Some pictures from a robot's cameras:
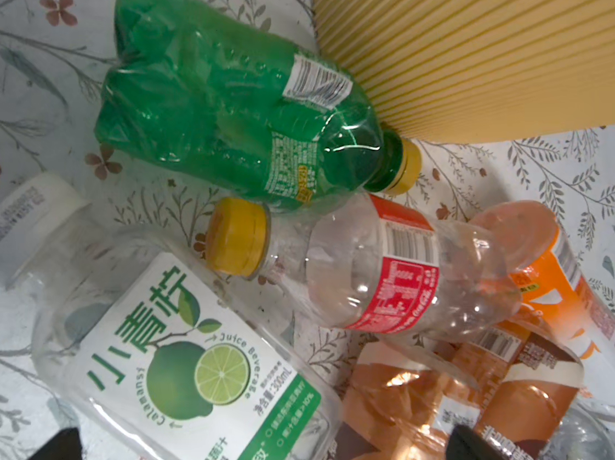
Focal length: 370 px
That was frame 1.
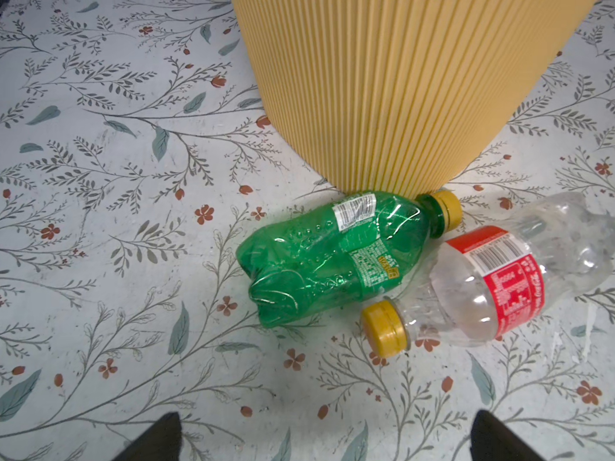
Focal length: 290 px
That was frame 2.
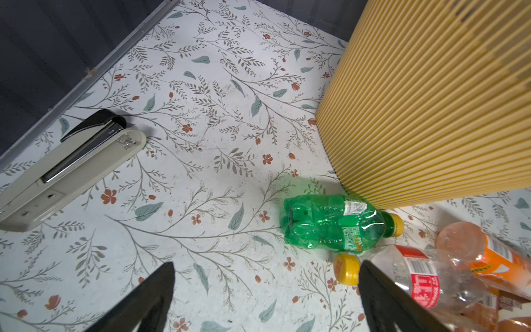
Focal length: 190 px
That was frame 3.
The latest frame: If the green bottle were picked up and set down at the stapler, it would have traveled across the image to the left.
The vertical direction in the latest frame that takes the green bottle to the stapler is up.
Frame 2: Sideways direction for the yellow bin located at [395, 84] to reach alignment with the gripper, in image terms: left.
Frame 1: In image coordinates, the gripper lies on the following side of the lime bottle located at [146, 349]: right.
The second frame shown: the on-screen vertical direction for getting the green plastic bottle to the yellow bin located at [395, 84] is up
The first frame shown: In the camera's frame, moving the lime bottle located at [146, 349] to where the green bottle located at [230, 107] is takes 3.0 centimeters to the right, 8.7 centimeters up and 1.2 centimeters forward.
